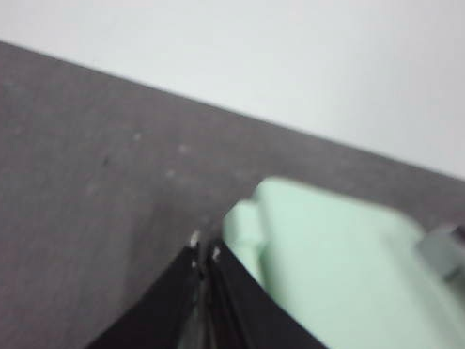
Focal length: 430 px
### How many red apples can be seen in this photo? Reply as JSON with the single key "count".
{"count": 0}

### How much should the hand move in the plane at right angles to the fingers to point right at the spot near <348, 282>, in inches?
Translate 3.8 in to the right and 4.6 in down.

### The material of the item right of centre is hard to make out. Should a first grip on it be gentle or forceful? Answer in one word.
Gentle

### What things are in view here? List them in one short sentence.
There is a pale mint-green object, a dark surface, a light background, a blurry grey thing at the right edge, and dark gripper parts at the bottom.

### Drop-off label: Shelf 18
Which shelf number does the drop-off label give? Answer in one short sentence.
The label gives shelf 18.

### how far forward along the approach axis is the spot near <348, 282> relative to the finger tips
(in inches)
Around 5.4 in forward.

